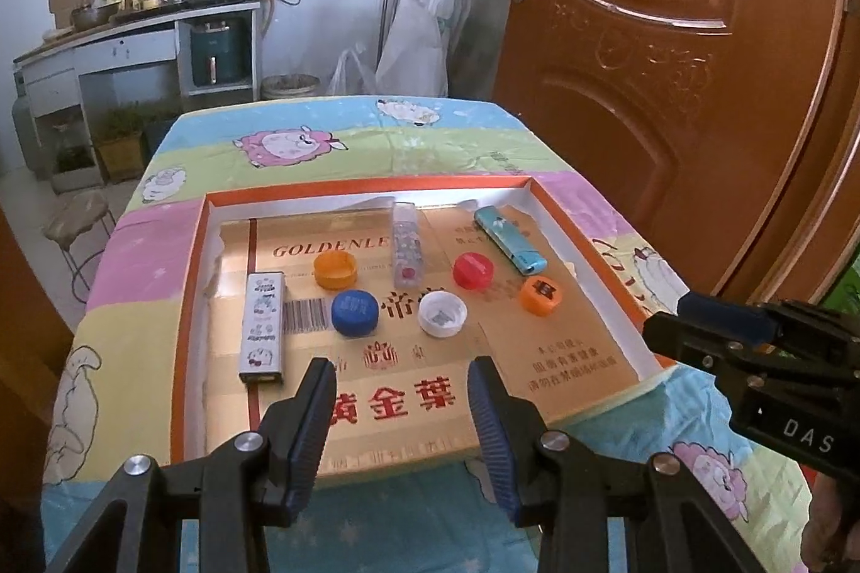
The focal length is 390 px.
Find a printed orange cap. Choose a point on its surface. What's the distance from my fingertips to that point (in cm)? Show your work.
Where the fingertips would meet: pixel (404, 368), depth ≈ 13.1 cm
Printed orange cap: pixel (541, 295), depth ≈ 26.1 cm
Forward = object depth - fingertip depth = 26.1 - 13.1 = 13.0 cm
Right of the fingertips ≈ 9.7 cm
Down from the fingertips ≈ -1.6 cm
Straight-line distance = sqrt(forward^2 + right^2 + down^2) = sqrt(13.0^2 + 9.7^2 + (-1.6)^2) = 16.3 cm
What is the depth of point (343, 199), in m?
0.32
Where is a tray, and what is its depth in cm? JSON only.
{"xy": [192, 306], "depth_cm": 21.2}
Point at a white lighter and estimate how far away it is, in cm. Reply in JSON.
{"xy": [264, 325], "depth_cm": 21.7}
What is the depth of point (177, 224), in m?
0.30
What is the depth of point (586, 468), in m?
0.07
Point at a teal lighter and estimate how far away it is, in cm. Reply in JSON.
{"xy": [509, 246], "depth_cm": 30.3}
